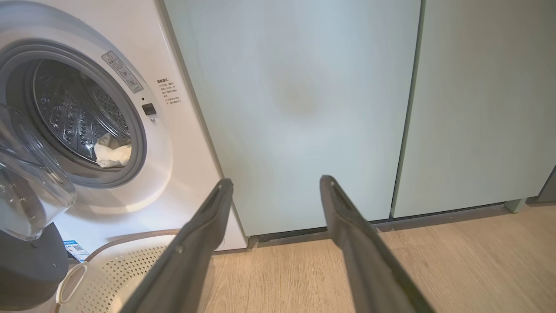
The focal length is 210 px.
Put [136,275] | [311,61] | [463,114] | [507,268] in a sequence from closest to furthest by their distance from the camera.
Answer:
[311,61], [463,114], [507,268], [136,275]

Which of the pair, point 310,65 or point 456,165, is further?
point 456,165

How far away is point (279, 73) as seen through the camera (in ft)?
1.27

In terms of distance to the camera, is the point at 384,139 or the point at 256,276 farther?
the point at 256,276

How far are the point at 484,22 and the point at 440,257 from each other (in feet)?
1.82

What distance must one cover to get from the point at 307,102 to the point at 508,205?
0.75 m

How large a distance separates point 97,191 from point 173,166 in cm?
25.5

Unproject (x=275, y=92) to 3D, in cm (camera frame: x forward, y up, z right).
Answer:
(40.5, 12.1, -0.1)

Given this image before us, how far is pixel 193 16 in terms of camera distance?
336mm

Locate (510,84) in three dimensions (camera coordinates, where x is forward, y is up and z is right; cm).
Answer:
(40.5, 14.7, 47.8)

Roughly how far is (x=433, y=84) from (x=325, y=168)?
273 mm

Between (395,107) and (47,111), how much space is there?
837 mm

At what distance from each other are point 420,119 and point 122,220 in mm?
788

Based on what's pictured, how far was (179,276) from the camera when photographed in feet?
0.20

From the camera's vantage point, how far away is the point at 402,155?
488 mm

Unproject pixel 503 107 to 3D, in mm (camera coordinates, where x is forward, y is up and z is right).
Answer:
(432, 104, 488)

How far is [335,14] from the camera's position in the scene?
13.47 inches

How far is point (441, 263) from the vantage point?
542mm

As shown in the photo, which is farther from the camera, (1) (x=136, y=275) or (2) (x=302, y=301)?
(1) (x=136, y=275)

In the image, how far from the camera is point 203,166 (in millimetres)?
488

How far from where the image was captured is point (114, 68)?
1.279 ft

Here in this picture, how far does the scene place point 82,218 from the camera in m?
0.58

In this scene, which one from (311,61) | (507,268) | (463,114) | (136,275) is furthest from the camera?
(136,275)
